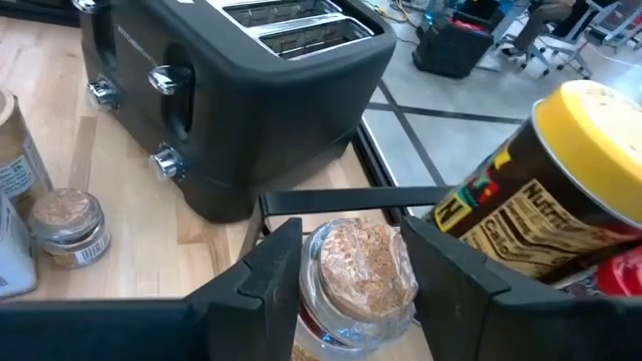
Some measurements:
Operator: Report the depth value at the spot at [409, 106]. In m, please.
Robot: 2.121
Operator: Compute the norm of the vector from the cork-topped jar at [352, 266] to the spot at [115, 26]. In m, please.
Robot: 0.274
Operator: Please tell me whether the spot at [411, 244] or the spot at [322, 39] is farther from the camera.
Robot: spot at [322, 39]
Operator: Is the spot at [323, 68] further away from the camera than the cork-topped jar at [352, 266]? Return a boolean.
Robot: true
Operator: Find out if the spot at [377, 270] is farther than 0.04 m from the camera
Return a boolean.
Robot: true
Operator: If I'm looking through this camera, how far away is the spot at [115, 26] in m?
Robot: 0.253
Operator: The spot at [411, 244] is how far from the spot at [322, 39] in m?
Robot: 0.257
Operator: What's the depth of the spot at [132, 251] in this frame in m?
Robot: 0.270
